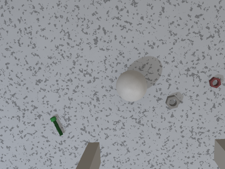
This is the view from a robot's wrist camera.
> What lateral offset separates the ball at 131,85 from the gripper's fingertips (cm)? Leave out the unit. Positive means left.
1.6
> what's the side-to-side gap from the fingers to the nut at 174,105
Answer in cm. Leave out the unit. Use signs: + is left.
-4.2
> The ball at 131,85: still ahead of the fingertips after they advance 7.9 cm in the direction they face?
Yep
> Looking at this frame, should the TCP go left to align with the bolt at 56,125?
Yep
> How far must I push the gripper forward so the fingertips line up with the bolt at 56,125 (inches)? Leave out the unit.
6.6
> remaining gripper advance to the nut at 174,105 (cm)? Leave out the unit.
16.5
